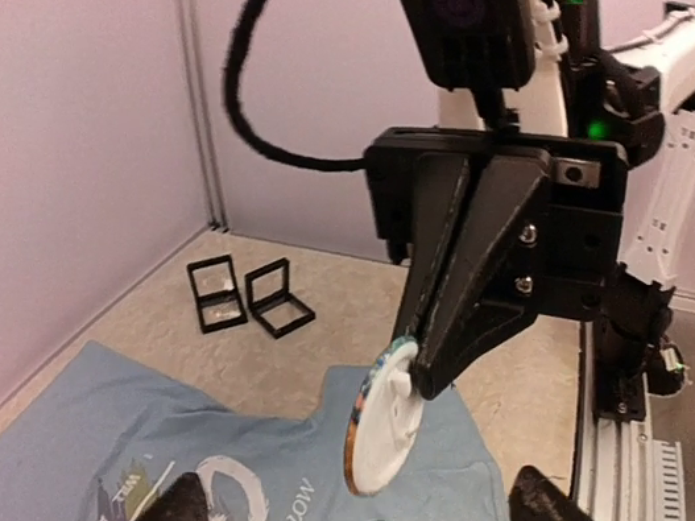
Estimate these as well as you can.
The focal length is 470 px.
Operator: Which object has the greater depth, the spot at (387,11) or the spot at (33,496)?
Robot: The spot at (387,11).
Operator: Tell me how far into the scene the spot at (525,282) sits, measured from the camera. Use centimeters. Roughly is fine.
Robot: 16 cm.
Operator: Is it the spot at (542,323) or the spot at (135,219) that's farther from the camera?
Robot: The spot at (135,219).
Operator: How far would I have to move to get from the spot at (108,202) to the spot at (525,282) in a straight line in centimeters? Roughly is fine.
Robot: 71 cm.
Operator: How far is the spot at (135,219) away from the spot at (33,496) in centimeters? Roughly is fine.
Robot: 49 cm.
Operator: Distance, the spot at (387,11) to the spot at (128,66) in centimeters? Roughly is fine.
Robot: 43 cm.
